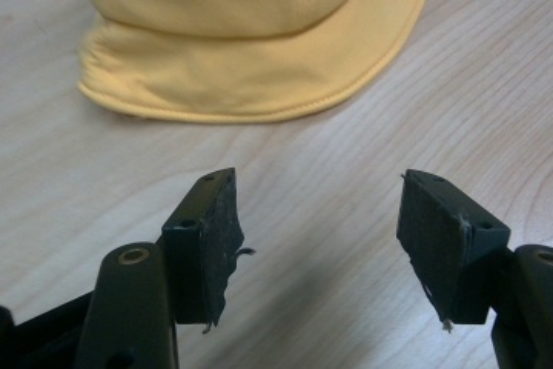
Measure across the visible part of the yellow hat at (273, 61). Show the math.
Real span ~ 14.9 cm
Opposite edges: (82, 61), (387, 61)
Apparent span = 387 - 82 = 305 px
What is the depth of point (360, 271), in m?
0.140
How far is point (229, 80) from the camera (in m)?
0.152
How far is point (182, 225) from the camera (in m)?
0.074
